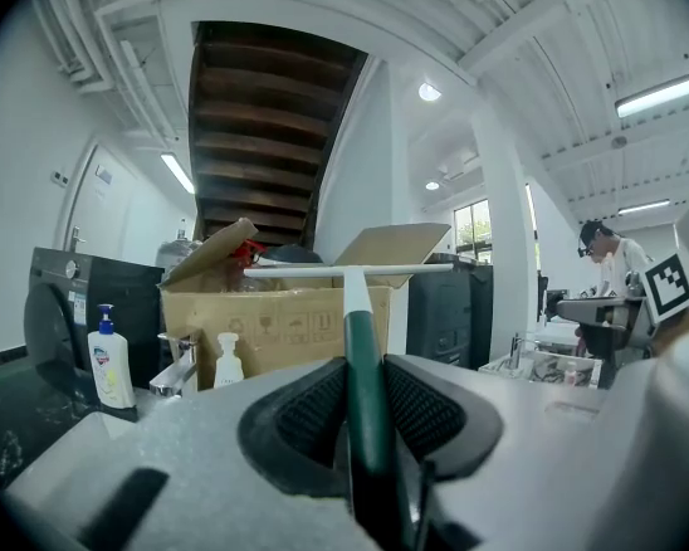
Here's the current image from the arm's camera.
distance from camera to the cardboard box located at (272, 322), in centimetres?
about 36.6 cm
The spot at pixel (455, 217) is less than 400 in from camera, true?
yes
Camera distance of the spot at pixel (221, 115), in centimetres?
about 106.8 cm
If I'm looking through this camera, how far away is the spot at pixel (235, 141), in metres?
about 1.307 m
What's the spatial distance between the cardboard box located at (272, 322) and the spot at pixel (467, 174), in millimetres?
about 6619 mm
